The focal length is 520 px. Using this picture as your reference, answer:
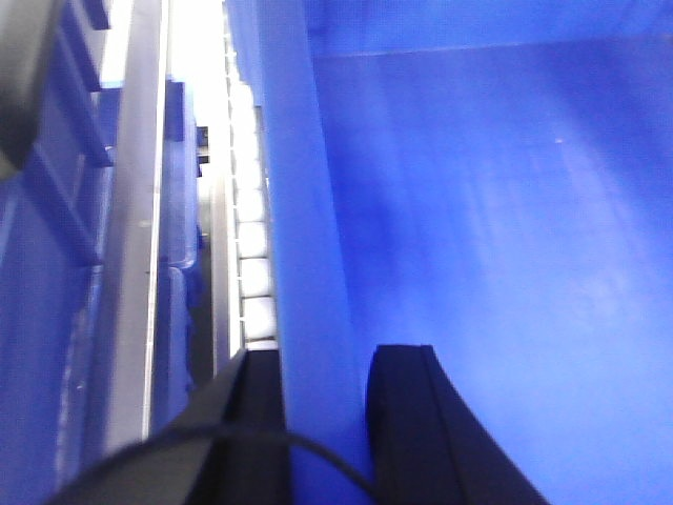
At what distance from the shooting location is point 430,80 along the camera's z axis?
0.352 metres

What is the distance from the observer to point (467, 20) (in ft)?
1.149

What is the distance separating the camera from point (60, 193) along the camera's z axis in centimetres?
30.3

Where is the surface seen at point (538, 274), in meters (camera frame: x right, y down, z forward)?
(0.119, 0.025, 0.289)

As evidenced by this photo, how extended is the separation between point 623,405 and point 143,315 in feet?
0.948

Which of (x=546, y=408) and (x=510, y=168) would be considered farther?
(x=510, y=168)

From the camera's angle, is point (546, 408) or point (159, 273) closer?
point (546, 408)

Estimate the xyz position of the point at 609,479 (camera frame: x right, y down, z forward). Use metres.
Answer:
(0.128, 0.112, 0.234)

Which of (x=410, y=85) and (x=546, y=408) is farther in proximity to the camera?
(x=410, y=85)

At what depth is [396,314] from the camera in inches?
10.92

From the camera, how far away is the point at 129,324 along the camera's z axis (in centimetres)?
34.9

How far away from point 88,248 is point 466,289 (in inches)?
9.85

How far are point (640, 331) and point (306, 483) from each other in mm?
272

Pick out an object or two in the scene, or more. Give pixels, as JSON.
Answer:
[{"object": "thin dark cable", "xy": [307, 440]}]

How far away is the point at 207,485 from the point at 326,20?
327 millimetres

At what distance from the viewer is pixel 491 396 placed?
0.859 ft

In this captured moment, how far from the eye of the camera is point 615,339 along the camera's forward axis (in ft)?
0.906

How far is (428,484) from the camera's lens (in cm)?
7.1
